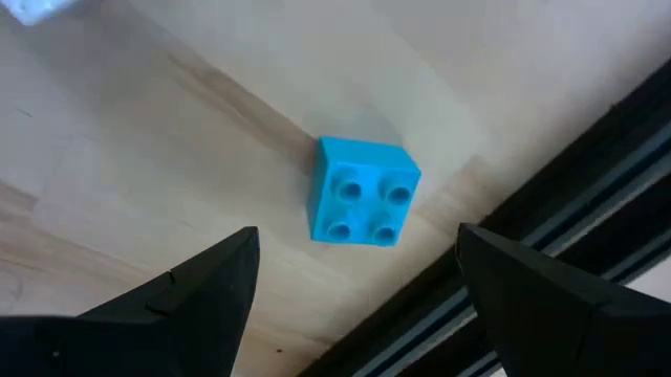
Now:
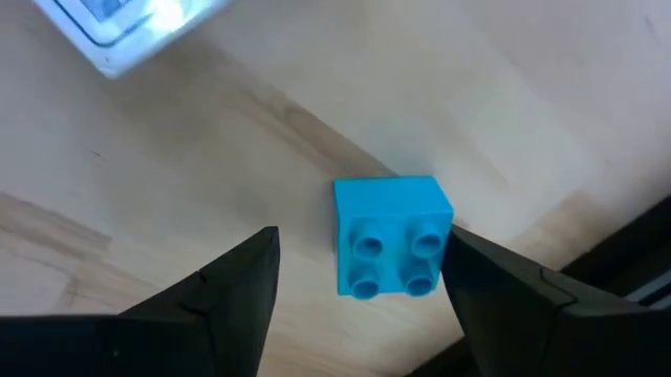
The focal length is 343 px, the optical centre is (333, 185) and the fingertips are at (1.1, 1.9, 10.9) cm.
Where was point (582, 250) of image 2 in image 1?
[485, 213]
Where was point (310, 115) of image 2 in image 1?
[233, 81]
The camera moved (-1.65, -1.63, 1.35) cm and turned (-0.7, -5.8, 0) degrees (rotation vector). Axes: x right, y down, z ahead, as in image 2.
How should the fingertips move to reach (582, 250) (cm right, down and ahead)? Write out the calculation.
Same point in image 1: (485, 213)
Lens distortion: small
Corrected for the turn = (485, 213) rotated by (0.7, 5.8, 0) degrees = (528, 210)
Parallax in x = 528 - 582 = -54 px
Pixels from centre = 528 - 333 = 195 px
Depth = (focal length * move right - pixels from centre * move ahead) / parallax = (343 * (-1.65) - 195 * 1.35) / (-54) = (-565.95 - 263.25) / (-54) = -829.2 / (-54) = 15.4 cm
Right of the camera = (x - centre x) * depth / focal length = (582 - 333) * 15.4 / 343 = 11.2 cm
Down from the camera = (y - centre y) * depth / focal length = (250 - 185) * 15.4 / 343 = 2.9 cm
From the fingertips = (right, down, depth) - fingertips = (11.2, 2.9, 15.4) - (1.1, 1.9, 10.9) = (10.1, 1.0, 4.5) cm
Is that point where the fingertips would close? no
